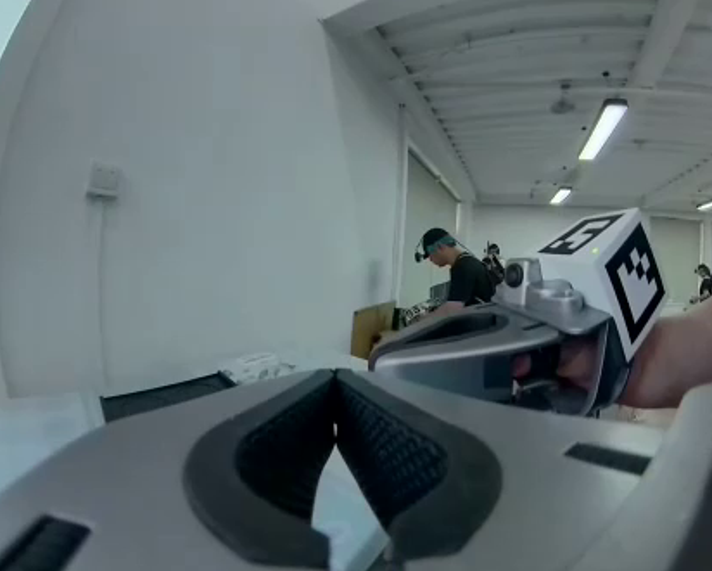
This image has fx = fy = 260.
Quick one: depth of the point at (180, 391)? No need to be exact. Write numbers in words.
Four hundred thirty-two millimetres.
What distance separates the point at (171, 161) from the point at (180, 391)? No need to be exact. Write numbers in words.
Six hundred sixty-one millimetres.
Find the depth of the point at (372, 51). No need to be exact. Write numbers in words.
One thousand three hundred thirty-seven millimetres.
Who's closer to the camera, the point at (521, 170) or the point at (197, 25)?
The point at (197, 25).
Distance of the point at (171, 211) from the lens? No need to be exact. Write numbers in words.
Six hundred sixty-six millimetres.
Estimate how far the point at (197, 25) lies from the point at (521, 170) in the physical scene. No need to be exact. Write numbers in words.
Three thousand nine hundred ninety-nine millimetres.
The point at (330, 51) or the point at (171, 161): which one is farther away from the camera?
The point at (330, 51).
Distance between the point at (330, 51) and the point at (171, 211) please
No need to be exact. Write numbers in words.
One thousand two hundred seventy-eight millimetres.
